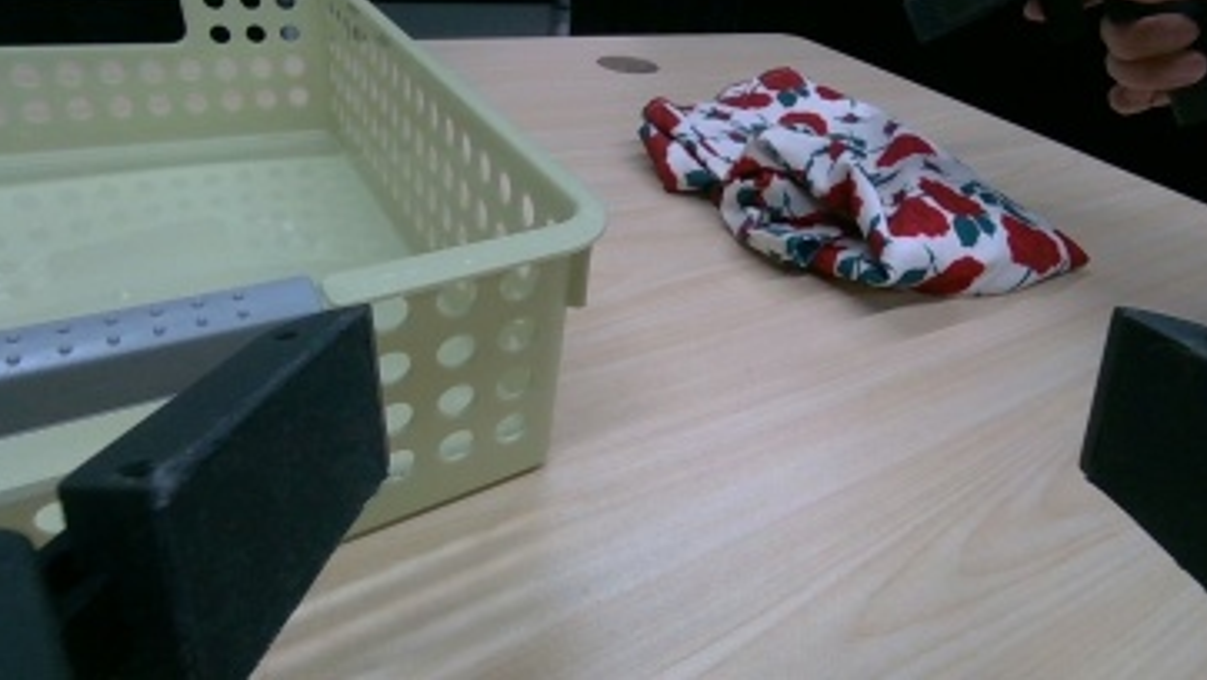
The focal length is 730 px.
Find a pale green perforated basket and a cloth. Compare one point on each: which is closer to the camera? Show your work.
Pale green perforated basket: pixel (255, 155), depth ≈ 35.3 cm
Cloth: pixel (838, 191), depth ≈ 31.8 cm
Comparison: 31.8 < 35.3
Closer to the camera: cloth
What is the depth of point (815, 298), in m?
0.31
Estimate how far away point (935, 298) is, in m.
0.33
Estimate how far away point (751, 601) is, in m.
0.18
